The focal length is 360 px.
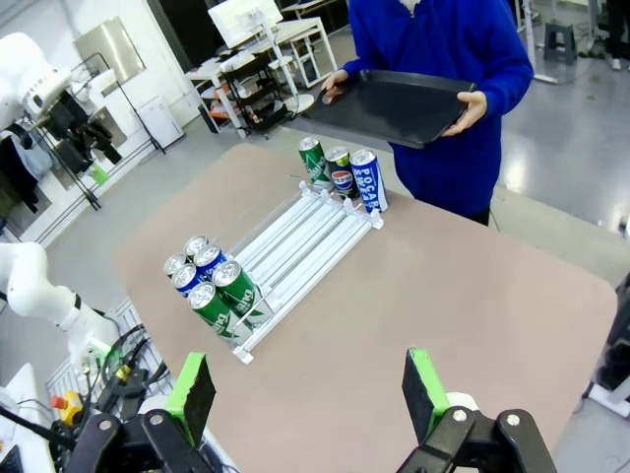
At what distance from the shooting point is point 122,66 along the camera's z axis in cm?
340.9

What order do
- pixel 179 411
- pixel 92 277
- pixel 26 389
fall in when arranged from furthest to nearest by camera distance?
pixel 92 277 > pixel 26 389 > pixel 179 411

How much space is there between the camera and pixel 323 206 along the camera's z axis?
0.799 meters

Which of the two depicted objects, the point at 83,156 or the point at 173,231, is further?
the point at 173,231

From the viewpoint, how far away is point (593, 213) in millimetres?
1509

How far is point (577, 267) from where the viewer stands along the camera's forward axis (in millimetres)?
488

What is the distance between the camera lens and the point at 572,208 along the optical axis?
1584mm

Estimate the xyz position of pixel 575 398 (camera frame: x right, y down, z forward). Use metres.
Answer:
(0.356, 0.211, 0.367)

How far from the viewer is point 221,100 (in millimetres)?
2991

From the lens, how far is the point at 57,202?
3.518 metres

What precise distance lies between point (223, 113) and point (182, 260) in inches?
117.62

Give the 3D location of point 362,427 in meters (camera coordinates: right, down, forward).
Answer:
(0.066, 0.257, 0.459)

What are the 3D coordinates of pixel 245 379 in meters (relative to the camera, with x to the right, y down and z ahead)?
(-0.120, 0.230, 0.575)

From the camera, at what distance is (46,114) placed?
43.3 centimetres

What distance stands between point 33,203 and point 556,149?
509.3cm

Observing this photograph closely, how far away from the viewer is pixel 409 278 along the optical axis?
0.603m

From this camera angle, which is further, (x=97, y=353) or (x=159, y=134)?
(x=159, y=134)

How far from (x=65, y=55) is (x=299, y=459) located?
4.476 metres

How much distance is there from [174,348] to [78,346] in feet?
1.416

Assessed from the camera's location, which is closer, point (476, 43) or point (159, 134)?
point (476, 43)

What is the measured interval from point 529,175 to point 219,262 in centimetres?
194.5

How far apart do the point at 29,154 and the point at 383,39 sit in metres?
4.120

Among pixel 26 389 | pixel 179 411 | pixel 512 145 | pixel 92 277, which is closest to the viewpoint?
pixel 179 411
